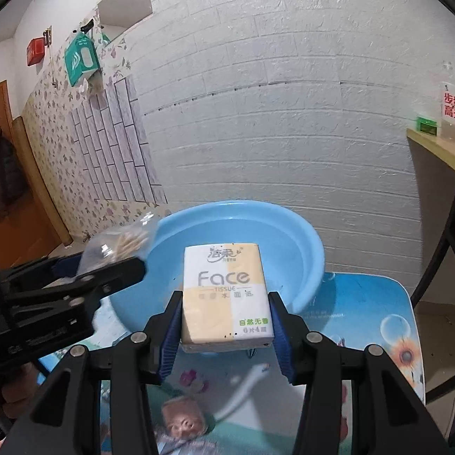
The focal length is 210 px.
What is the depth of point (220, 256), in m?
0.12
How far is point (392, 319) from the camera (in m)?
0.21
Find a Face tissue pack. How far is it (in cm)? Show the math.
Pixel: (225, 315)
Endpoints: (183, 299), (267, 295)
Apparent size = √((267 − 183)² + (299 − 295)²) = 84 px
Physical size ≈ 4.4 cm
Distance from the camera = focal length × physical size / apparent size = 210 × 4.4 / 84 = 11.0 cm
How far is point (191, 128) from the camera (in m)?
0.64
